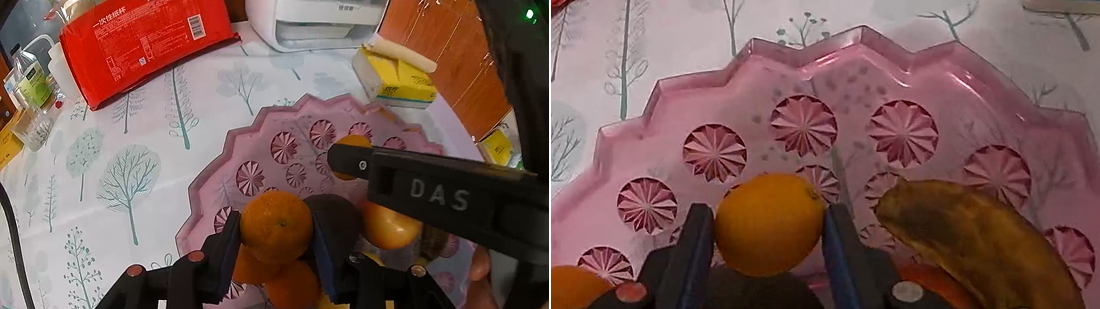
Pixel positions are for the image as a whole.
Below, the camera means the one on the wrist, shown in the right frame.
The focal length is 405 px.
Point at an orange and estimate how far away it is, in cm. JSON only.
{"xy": [768, 221], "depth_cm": 10.8}
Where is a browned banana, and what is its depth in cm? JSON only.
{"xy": [983, 249], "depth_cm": 11.3}
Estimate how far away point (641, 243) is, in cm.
18.6
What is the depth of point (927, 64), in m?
0.142
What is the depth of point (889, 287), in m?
0.080
